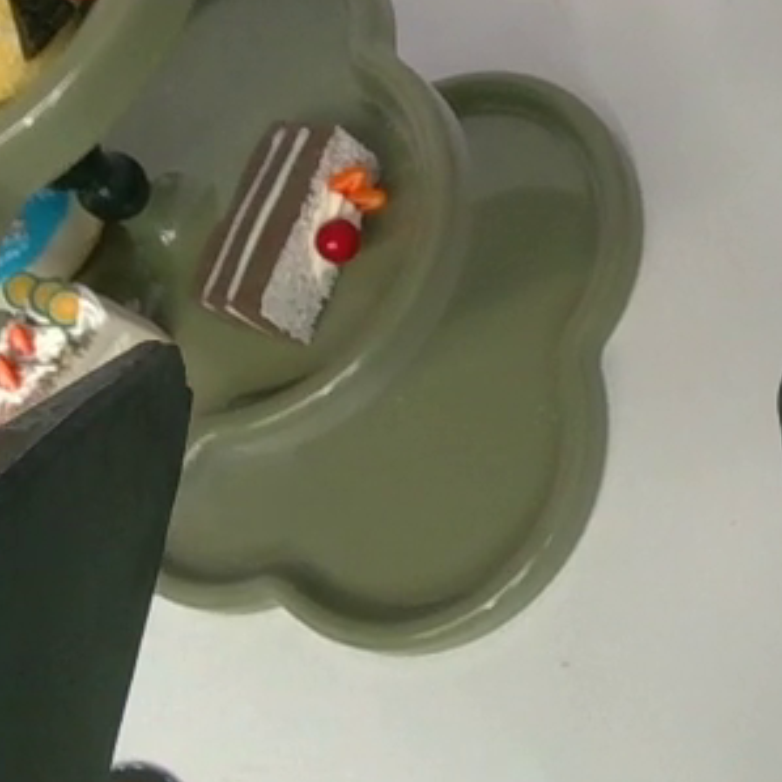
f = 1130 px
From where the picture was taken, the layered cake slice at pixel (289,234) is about 0.333 m away.
